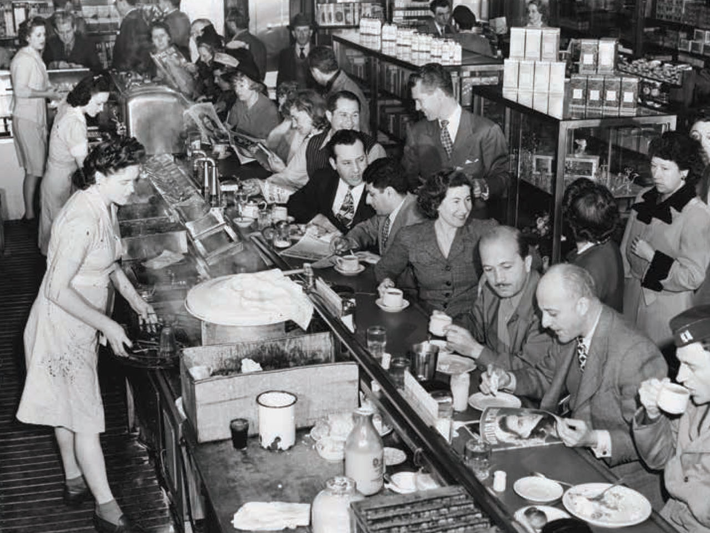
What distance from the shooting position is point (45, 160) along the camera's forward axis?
8.88 meters

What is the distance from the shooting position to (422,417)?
3013 mm

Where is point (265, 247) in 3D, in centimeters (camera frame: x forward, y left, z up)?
(488, 43, 9)

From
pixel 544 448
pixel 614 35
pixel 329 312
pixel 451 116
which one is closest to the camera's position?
pixel 544 448

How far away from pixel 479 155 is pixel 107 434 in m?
2.78

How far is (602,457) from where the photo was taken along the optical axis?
3.13 m

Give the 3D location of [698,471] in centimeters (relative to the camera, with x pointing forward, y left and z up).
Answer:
(293, -99, -59)

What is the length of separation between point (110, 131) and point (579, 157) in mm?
4073

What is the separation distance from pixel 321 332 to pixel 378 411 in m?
0.47

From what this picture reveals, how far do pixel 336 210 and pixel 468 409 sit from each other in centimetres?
264

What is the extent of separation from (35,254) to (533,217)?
13.2 feet

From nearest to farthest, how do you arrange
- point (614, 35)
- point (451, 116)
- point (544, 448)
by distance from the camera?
point (544, 448), point (451, 116), point (614, 35)

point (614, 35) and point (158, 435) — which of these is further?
point (614, 35)

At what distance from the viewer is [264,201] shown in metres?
6.02

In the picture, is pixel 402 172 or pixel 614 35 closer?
pixel 402 172

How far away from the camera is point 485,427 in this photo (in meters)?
3.07

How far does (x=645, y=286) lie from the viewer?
15.7ft

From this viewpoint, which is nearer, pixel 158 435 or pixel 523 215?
pixel 158 435

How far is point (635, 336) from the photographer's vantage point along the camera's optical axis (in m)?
3.33

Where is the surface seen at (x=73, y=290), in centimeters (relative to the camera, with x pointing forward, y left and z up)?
(404, 111, -10)

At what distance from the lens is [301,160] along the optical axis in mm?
6561

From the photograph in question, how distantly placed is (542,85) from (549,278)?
353 cm

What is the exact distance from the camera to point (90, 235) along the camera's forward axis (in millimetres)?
4064
